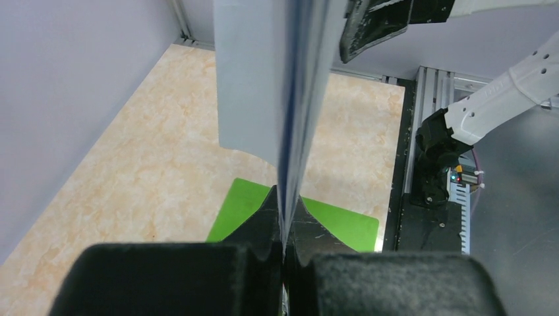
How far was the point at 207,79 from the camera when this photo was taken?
793mm

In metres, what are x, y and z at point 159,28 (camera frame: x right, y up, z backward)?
(-0.364, 0.377, -0.823)

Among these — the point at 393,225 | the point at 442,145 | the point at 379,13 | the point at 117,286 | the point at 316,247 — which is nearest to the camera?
the point at 117,286

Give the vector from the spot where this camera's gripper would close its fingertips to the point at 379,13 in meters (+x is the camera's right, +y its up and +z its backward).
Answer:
(0.065, 0.118, -0.044)

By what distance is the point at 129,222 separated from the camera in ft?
1.94

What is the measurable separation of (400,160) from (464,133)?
0.585 ft

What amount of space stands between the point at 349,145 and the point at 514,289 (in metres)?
0.40

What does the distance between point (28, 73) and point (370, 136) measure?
0.71 metres

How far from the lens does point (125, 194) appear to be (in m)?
0.62

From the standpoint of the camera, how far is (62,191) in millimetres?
633

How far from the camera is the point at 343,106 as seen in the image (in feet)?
2.37

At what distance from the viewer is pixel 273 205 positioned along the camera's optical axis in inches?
4.55

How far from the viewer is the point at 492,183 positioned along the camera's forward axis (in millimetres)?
600

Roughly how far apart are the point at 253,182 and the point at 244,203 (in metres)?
0.05

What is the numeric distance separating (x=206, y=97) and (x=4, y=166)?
43.0cm

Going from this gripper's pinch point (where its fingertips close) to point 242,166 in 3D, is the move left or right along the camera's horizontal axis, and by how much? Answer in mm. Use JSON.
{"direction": "left", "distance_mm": 95}

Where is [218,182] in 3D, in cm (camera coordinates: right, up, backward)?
(-14.5, -5.3, -63.0)

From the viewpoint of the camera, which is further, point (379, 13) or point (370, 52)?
point (370, 52)

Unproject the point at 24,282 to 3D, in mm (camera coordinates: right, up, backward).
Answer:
(-494, -238, -537)

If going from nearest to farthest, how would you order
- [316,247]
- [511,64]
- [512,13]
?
[316,247] < [512,13] < [511,64]

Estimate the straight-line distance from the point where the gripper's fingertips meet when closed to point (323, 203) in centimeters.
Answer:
45.9

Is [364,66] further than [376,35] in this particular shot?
Yes

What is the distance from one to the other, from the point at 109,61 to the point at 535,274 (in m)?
1.01

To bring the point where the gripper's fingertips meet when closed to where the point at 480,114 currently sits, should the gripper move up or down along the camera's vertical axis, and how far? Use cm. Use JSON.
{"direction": "up", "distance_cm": 9.0}

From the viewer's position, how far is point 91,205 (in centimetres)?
61.3

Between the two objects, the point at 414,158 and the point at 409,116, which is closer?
the point at 414,158

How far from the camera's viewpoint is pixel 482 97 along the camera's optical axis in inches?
17.84
